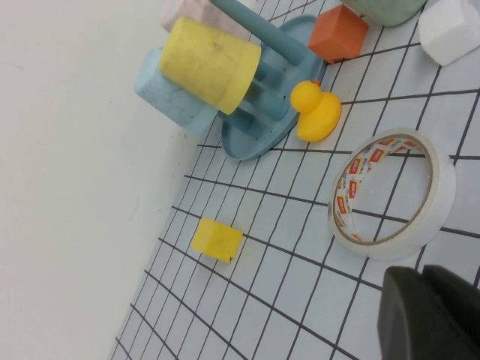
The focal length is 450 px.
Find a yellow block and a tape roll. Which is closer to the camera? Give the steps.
Yellow block: pixel (215, 239), depth ~ 46.0 cm
Tape roll: pixel (429, 219), depth ~ 28.3 cm
Comparison: 28.3 < 46.0
Closer: tape roll
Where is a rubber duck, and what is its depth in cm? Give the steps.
Location: (319, 108)
Edge pixels: (311, 82), (323, 138)
Size in the image = sqrt((323 - 311)**2 + (138 - 82)**2) = 57 px
True size ~ 5.2 cm
Distance from the camera = focal length * true size / size in the image = 450 * 5.2 / 57 = 41.1 cm
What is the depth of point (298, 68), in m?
0.520
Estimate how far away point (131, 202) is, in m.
0.646
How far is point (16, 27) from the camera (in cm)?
55.2
